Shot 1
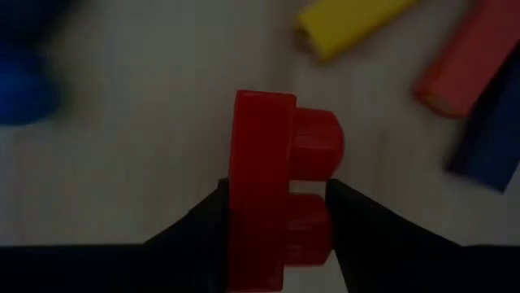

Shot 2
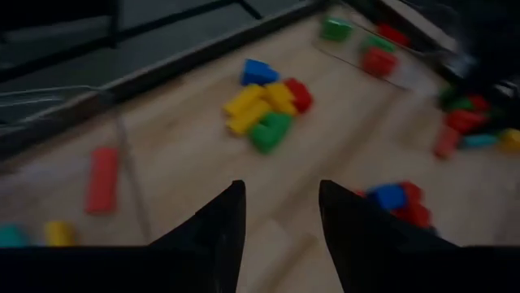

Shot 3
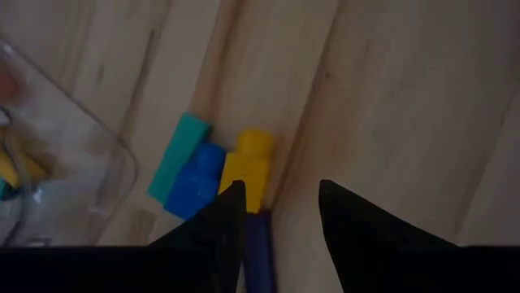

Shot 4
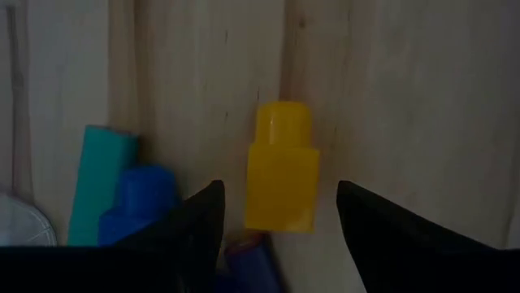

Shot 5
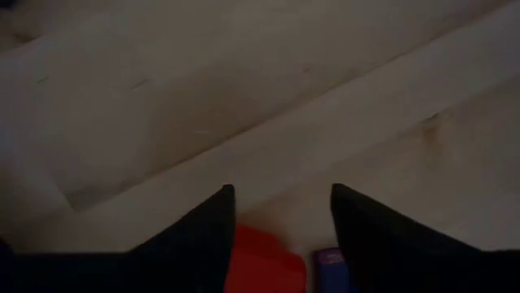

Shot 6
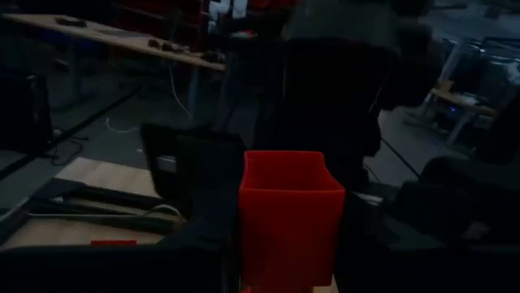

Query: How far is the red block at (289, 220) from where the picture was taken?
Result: approximately 80 millimetres
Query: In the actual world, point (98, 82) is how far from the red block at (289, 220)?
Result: approximately 3894 millimetres
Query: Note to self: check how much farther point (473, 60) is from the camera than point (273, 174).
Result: approximately 4005 millimetres
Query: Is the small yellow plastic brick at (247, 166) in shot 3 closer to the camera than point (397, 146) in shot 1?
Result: no
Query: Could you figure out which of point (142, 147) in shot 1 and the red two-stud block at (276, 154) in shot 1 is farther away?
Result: point (142, 147) in shot 1
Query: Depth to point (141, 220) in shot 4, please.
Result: approximately 122 millimetres
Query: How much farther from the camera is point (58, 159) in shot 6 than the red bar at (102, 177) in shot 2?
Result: 1558 millimetres
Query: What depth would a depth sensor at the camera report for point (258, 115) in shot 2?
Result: approximately 396 millimetres
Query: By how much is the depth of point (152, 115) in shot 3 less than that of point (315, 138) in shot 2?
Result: 194 millimetres
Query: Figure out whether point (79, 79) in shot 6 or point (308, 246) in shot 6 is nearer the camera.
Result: point (308, 246) in shot 6
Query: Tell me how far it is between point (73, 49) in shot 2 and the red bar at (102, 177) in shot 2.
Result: approximately 1487 millimetres
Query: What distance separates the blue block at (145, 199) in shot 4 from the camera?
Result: approximately 123 millimetres
